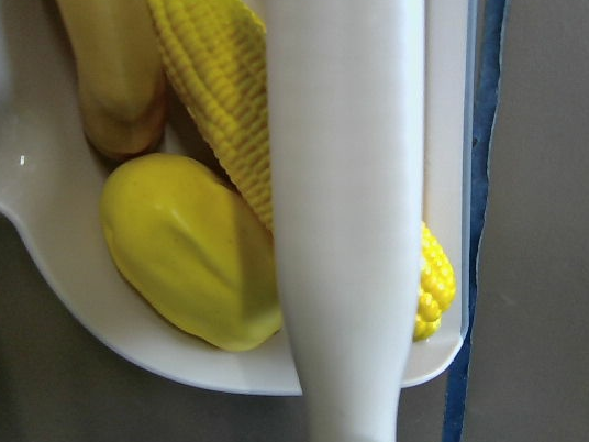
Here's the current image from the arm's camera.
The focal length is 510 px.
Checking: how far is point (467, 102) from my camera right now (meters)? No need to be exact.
0.22m.

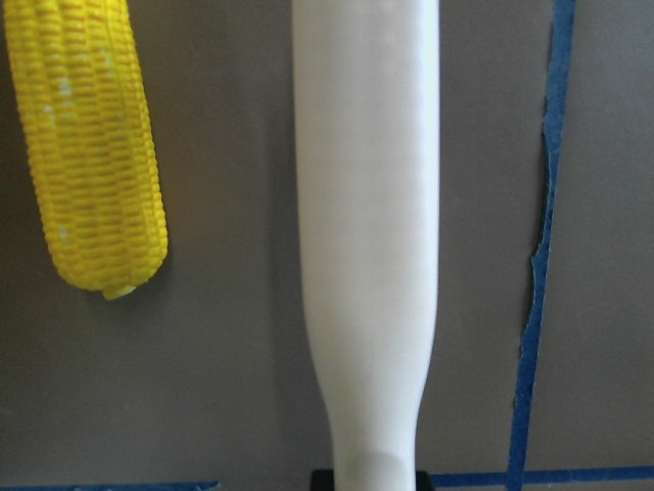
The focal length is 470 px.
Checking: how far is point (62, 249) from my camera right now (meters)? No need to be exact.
0.19m.

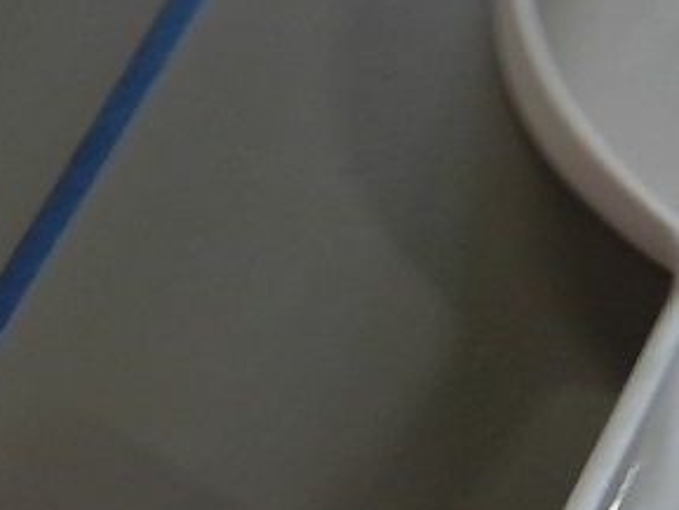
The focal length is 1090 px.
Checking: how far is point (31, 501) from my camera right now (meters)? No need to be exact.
0.33m.

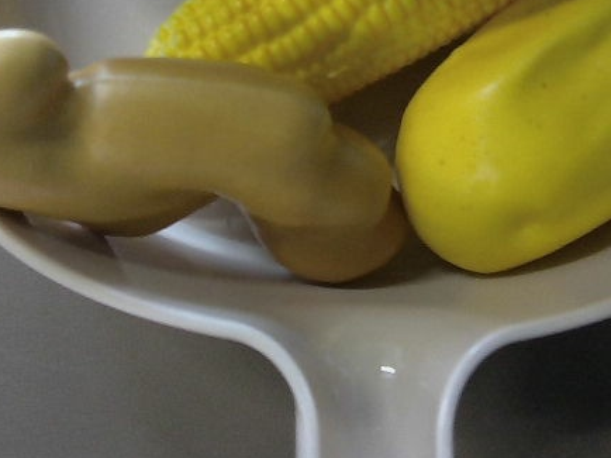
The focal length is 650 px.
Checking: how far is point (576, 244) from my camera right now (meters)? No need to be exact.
0.16m.

